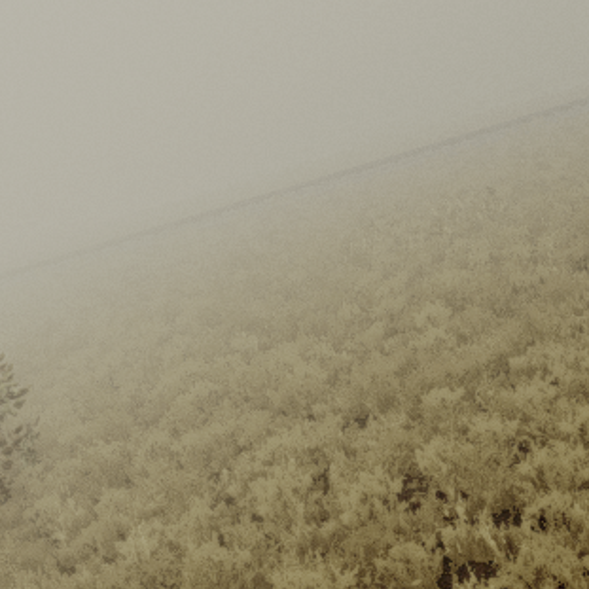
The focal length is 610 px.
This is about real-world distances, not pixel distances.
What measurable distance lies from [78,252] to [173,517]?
28852 millimetres

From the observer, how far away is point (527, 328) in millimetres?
7532

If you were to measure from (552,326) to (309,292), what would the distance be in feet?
22.4

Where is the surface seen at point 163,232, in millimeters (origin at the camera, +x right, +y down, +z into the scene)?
(-6421, -3300, 32897)

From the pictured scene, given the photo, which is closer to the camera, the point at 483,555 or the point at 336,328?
the point at 483,555

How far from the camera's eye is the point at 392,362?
7958 millimetres

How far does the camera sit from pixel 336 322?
10.2 meters

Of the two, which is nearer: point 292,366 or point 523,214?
point 292,366

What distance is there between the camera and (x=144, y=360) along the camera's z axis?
1325 centimetres

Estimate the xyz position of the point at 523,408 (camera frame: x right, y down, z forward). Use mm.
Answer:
(2441, 1205, 6153)

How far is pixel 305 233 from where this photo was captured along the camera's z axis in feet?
67.4

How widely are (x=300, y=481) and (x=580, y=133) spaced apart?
20383 millimetres

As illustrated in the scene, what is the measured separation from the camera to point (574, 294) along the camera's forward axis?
8259 millimetres

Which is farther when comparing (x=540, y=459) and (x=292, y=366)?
(x=292, y=366)

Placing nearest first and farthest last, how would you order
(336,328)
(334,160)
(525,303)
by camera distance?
(525,303) → (336,328) → (334,160)

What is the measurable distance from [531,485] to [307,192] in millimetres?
27154

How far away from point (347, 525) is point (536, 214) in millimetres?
10031

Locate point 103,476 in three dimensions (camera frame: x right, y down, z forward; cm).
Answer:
(-221, 218, 799)

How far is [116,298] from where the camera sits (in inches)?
815

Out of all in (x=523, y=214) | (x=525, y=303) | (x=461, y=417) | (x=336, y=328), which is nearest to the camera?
(x=461, y=417)

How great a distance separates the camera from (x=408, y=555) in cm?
474
